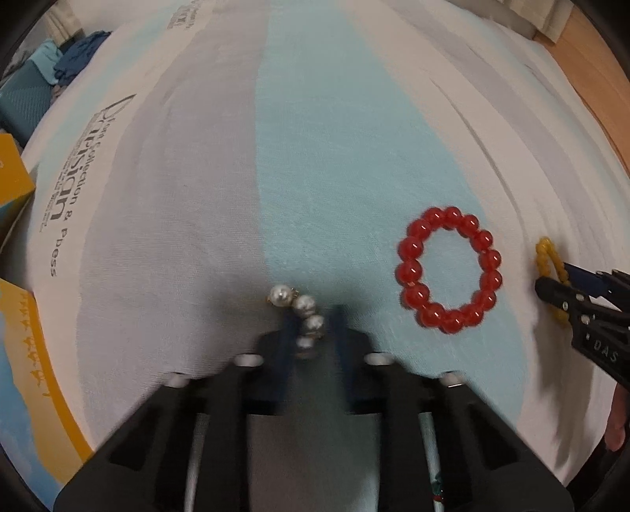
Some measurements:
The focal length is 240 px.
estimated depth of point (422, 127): 165 mm.
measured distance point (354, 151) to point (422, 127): 74 mm.
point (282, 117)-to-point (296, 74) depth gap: 28 mm.
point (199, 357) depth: 104 mm.
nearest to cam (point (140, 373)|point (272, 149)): Point (140, 373).
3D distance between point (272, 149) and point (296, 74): 119 mm.
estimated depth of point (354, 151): 151 mm.
